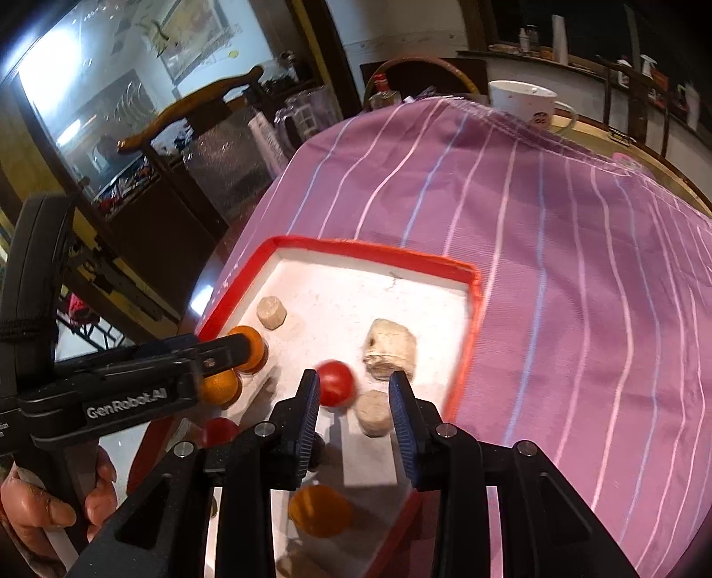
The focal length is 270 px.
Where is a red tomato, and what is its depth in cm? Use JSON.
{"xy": [334, 374], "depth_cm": 15.9}
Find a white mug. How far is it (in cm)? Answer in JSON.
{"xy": [503, 99], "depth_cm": 24.5}
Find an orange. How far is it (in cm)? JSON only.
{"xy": [320, 510], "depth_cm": 11.5}
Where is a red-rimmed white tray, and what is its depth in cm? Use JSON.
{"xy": [332, 287], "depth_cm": 23.7}
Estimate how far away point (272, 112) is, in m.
0.617
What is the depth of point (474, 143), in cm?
28.8
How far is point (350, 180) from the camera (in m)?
0.271
